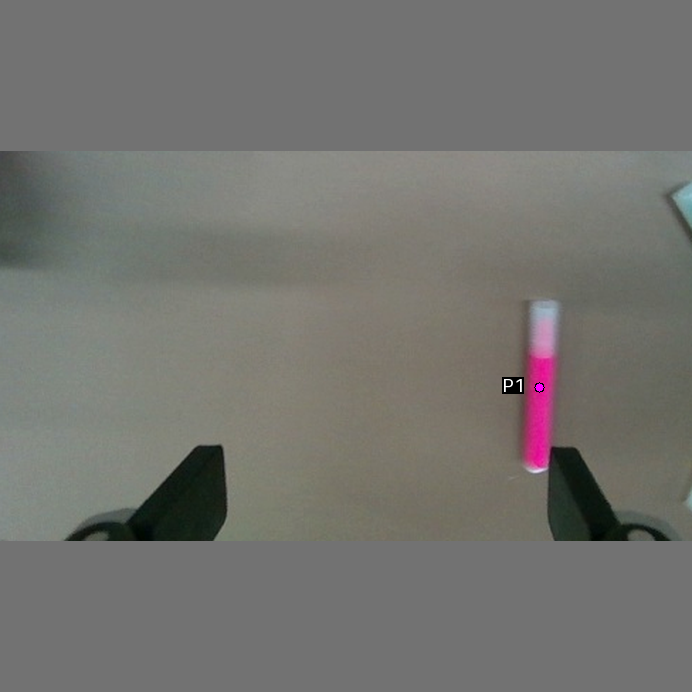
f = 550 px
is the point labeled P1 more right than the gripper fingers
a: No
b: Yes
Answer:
b
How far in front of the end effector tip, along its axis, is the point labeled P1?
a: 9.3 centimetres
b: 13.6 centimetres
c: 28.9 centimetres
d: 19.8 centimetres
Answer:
d
